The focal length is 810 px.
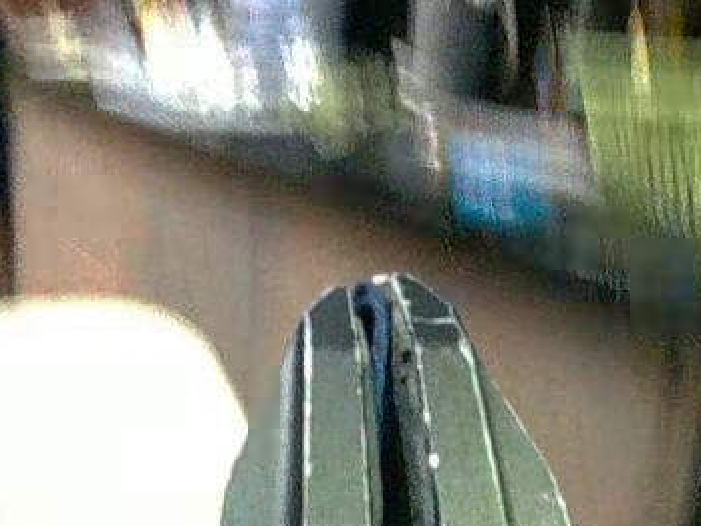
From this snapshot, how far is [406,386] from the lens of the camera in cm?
8.4

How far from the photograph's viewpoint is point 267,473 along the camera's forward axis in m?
0.077

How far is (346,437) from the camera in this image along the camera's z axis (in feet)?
0.249

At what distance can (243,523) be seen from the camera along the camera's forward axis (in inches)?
2.91

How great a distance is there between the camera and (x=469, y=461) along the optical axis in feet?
0.245

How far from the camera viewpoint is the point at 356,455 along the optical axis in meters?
0.074

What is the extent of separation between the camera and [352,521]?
2.68 inches

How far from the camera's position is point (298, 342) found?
0.300 feet
